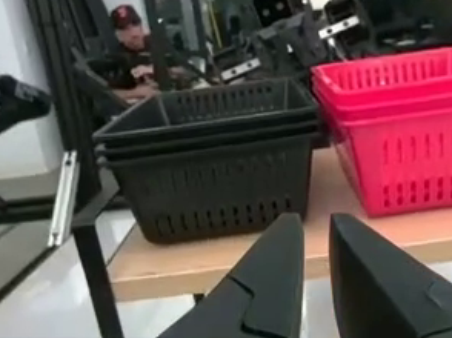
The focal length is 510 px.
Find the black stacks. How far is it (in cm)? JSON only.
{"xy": [222, 166], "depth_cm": 24.7}
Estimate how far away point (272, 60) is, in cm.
56.9
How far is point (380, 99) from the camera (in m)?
0.24
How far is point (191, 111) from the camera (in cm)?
38.7
